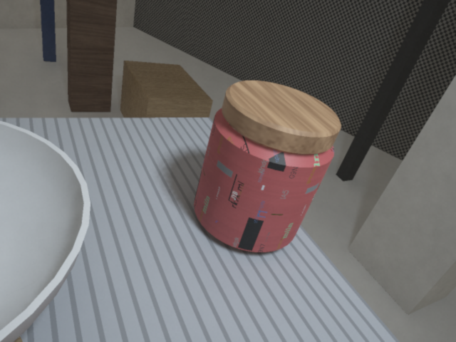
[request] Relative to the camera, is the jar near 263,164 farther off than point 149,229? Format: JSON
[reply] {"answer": false}
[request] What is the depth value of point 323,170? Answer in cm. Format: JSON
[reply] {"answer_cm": 21.0}
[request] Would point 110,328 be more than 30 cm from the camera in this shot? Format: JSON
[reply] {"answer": false}
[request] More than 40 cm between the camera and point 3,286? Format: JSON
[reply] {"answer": false}
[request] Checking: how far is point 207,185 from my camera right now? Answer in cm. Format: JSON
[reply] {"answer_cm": 22.6}
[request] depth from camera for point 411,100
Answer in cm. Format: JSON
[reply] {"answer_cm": 211.7}
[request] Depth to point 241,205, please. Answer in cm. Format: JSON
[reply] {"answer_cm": 21.1}
